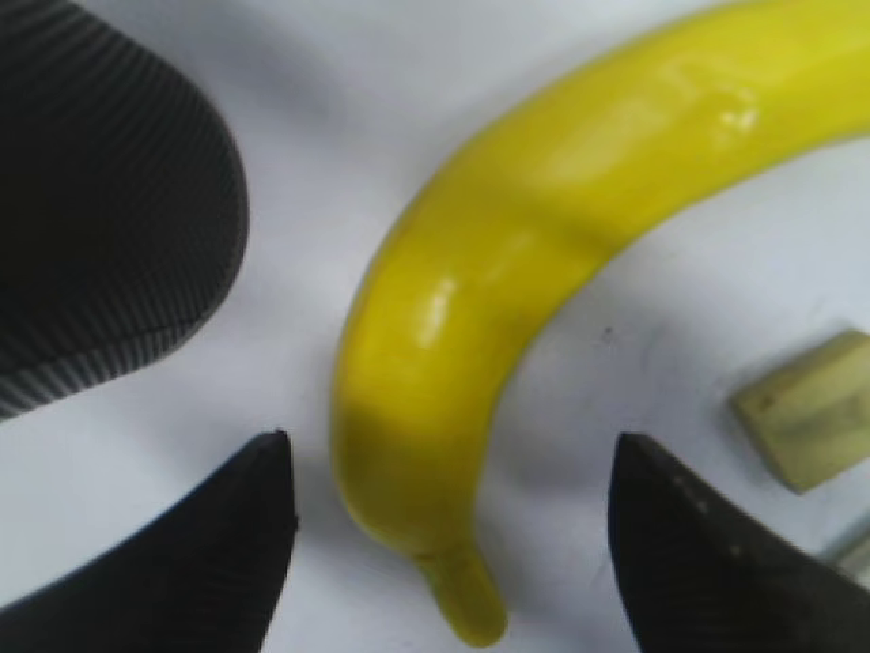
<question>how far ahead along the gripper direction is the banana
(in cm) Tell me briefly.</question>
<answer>About 3.8 centimeters along the axis.</answer>
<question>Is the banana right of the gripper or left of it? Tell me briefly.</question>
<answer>right</answer>
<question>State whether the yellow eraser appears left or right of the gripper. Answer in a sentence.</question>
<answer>That's right.</answer>
